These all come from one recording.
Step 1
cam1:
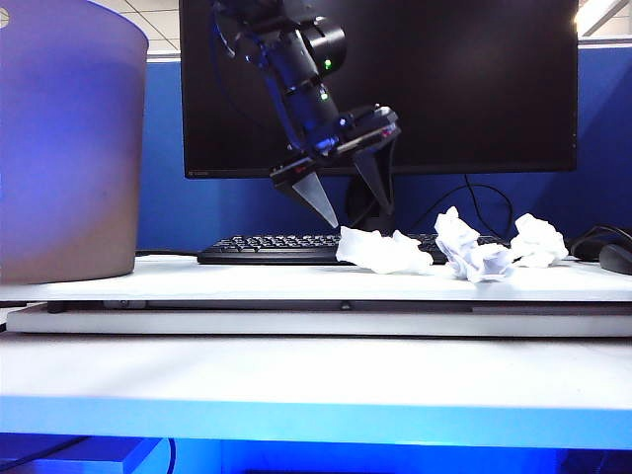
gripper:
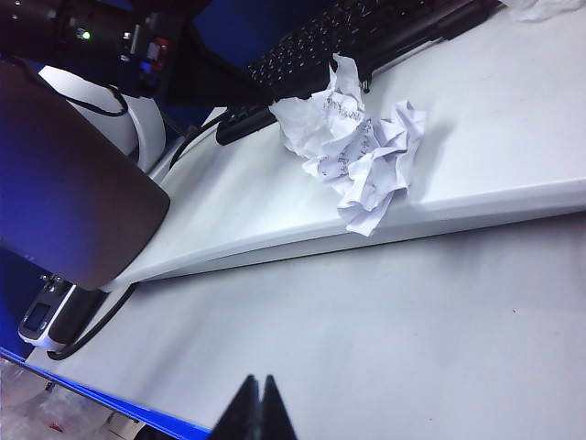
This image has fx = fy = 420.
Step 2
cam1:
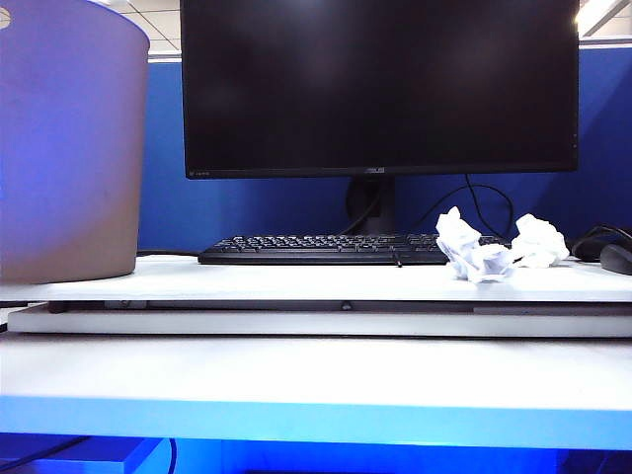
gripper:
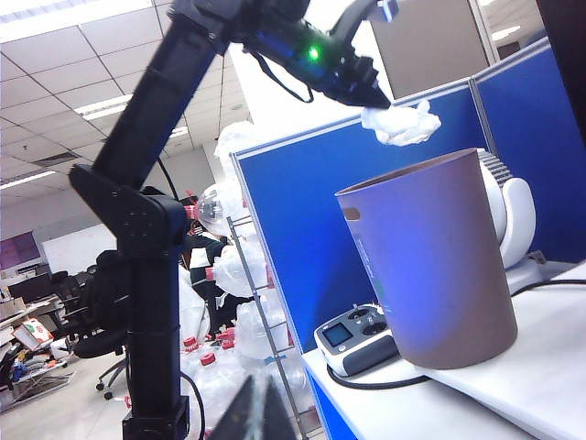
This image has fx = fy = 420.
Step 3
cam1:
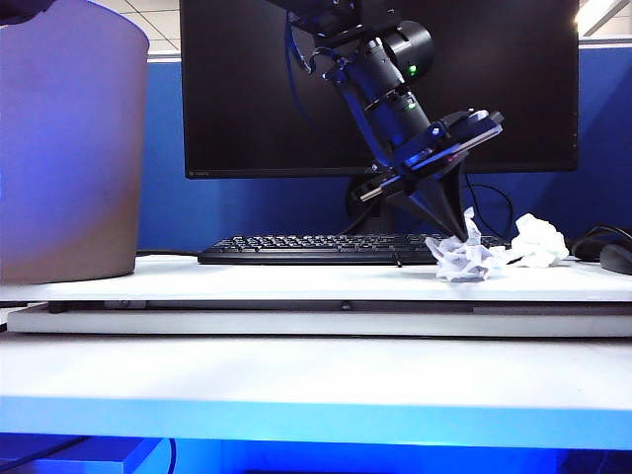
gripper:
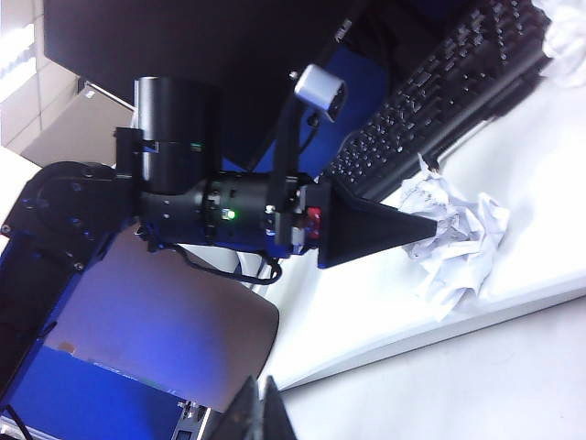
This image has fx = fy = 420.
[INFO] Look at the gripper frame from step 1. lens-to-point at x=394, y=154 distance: 243 millimetres.
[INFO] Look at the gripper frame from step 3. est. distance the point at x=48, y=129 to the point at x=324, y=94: 2316 millimetres.
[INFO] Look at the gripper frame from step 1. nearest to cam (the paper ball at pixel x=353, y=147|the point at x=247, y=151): The paper ball at pixel x=353, y=147.
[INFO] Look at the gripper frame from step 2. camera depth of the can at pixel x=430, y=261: 509 millimetres.
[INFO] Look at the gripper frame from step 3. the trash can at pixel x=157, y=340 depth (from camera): 506 millimetres.
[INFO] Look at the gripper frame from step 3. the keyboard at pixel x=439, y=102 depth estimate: 434 millimetres.
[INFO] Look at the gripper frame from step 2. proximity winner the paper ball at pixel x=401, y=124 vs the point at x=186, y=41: The point at x=186, y=41.
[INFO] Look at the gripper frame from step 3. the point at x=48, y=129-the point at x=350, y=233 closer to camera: The point at x=350, y=233.
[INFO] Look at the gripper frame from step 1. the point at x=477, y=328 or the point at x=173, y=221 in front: The point at x=477, y=328.
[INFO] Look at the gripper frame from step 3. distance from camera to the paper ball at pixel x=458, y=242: 271 millimetres.
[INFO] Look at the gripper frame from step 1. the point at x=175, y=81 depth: 302 millimetres.
